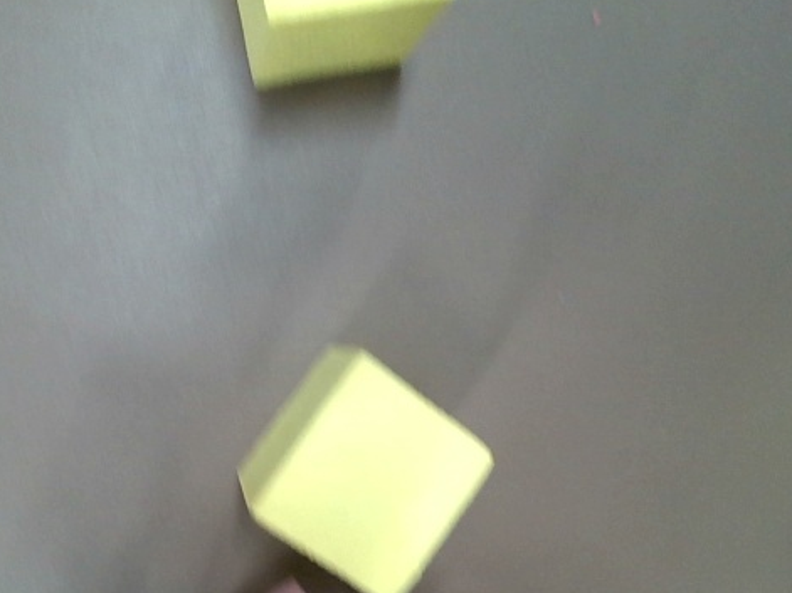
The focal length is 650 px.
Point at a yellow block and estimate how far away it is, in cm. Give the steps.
Pixel: (362, 474)
Edges: (307, 555), (419, 393)
Apparent size = √((419 − 307)² + (555 − 393)²) = 197 px
Actual size ≈ 6.3 cm
Depth = focal length × actual size ÷ apparent size = 650 × 6.3 ÷ 197 = 20.8 cm
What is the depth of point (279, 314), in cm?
25.8
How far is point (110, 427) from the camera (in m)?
0.252
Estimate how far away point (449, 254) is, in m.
0.266
